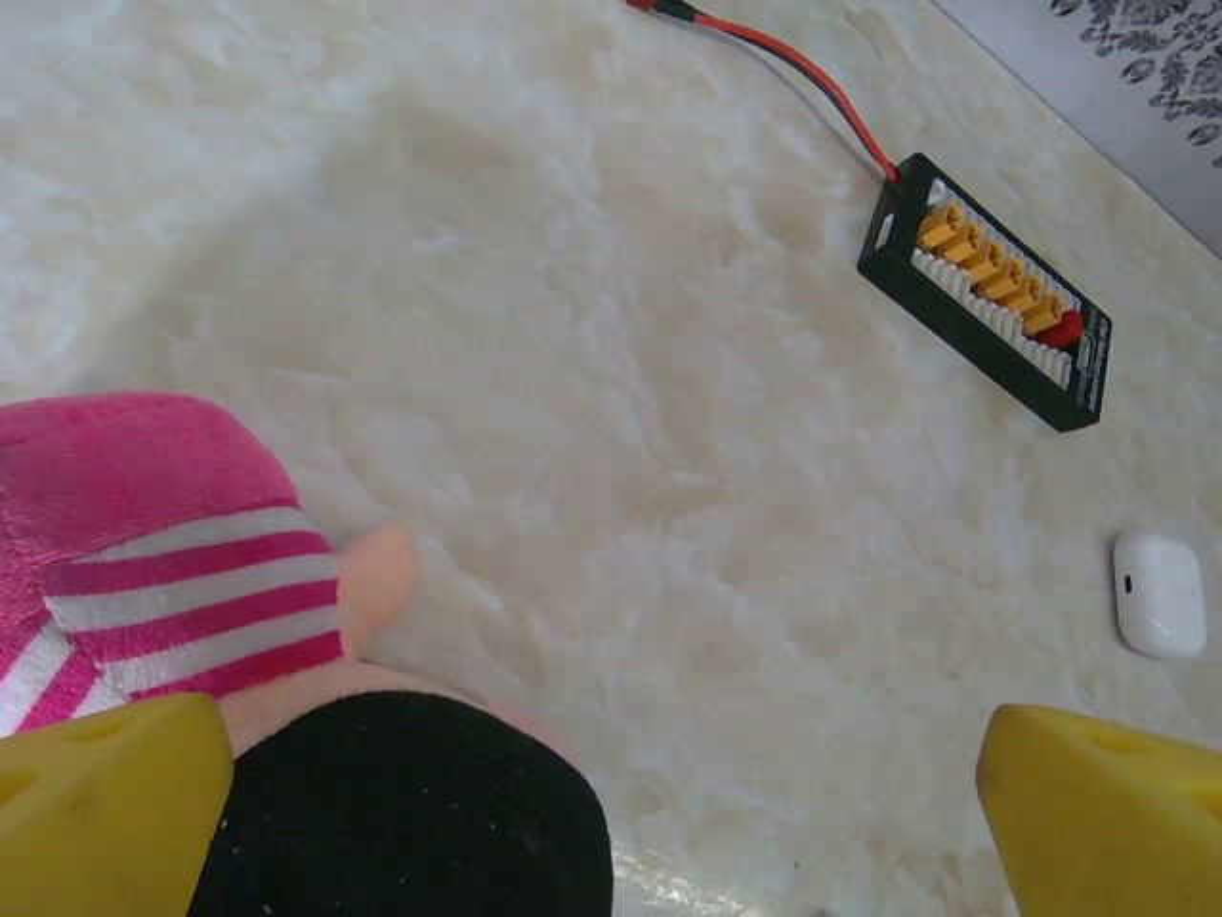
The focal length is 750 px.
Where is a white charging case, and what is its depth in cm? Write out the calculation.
Position in the image: (1159, 597)
Edges: (1155, 533), (1164, 655)
Apparent span = sqrt((1164 - 1155)^2 + (655 - 533)^2) = 122 px
Actual span: about 5.6 cm
Depth = focal length * actual span / apparent span = 750 * 5.6 / 122 = 34.4 cm
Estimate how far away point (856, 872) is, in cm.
26.1
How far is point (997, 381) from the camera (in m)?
0.358
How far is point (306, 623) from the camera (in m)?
0.155
